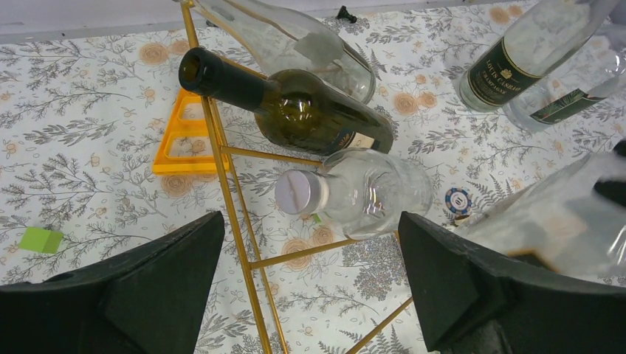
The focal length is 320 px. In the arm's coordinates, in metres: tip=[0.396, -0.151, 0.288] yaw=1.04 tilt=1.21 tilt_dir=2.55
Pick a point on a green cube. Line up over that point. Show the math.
Green cube: pixel (40, 239)
Spot straight below the gripper: (278, 263)
Offset right in the image ≈ -0.268 m
Offset up in the image ≈ 0.020 m
Image right, in the arm's axes = (cos(yaw), sin(yaw)) = (cos(1.04), sin(1.04)) = (0.506, 0.862)
Image up, in the arm's axes = (-sin(yaw), cos(yaw)) = (-0.862, 0.506)
Move = offset right · image right + offset up · image up = -0.268 · (0.506, 0.862) + 0.020 · (-0.862, 0.506) = (-0.153, -0.221) m
New position = tip + move = (0.396, -0.151) + (-0.153, -0.221) = (0.243, -0.372) m
Distance to move = √((-0.153)² + (-0.221)²) = 0.269 m
Lined up before moving (within 0.02 m)? 0.269 ≥ 0.02, so no
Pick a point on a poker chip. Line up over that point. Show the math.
Poker chip: pixel (457, 198)
Spot straight below the gripper: (278, 263)
Offset right in the image ≈ 0.259 m
Offset up in the image ≈ 0.095 m
Image right, in the arm's axes = (cos(yaw), sin(yaw)) = (cos(1.04), sin(1.04)) = (0.506, 0.862)
Image up, in the arm's axes = (-sin(yaw), cos(yaw)) = (-0.862, 0.506)
Move = offset right · image right + offset up · image up = 0.259 · (0.506, 0.862) + 0.095 · (-0.862, 0.506) = (0.049, 0.271) m
New position = tip + move = (0.396, -0.151) + (0.049, 0.271) = (0.445, 0.120) m
Distance to move = √(0.049² + 0.271²) = 0.275 m
Lined up before moving (within 0.02 m)? 0.275 ≥ 0.02, so no
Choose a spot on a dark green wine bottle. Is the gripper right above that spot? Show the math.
Dark green wine bottle: pixel (314, 121)
Spot straight below the gripper: (278, 263)
Offset right in the image ≈ 0.018 m
Offset up in the image ≈ 0.110 m
Image right, in the arm's axes = (cos(yaw), sin(yaw)) = (cos(1.04), sin(1.04)) = (0.506, 0.862)
Image up, in the arm's axes = (-sin(yaw), cos(yaw)) = (-0.862, 0.506)
Move = offset right · image right + offset up · image up = 0.018 · (0.506, 0.862) + 0.110 · (-0.862, 0.506) = (-0.086, 0.071) m
New position = tip + move = (0.396, -0.151) + (-0.086, 0.071) = (0.310, -0.080) m
Distance to move = √((-0.086)² + 0.071²) = 0.112 m
Lined up (within 0.02 m)? 0.112 ≥ 0.02, so no
